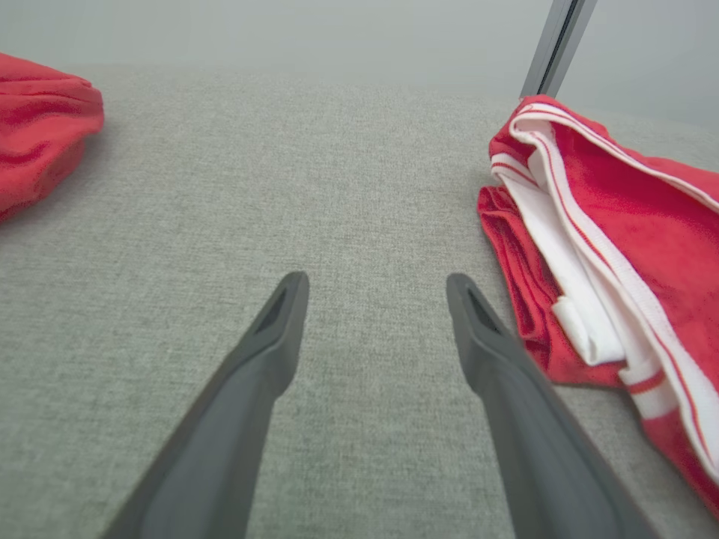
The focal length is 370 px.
the point at (37, 521) depth: 10 cm
spatial distance the point at (254, 149) to the point at (147, 438): 17 cm
farther-by the point at (104, 353) vs the point at (713, 495): 3 cm
depth reading for the point at (147, 438): 12 cm
the point at (456, 219) z distance from camera: 18 cm
the point at (254, 149) z-depth: 23 cm
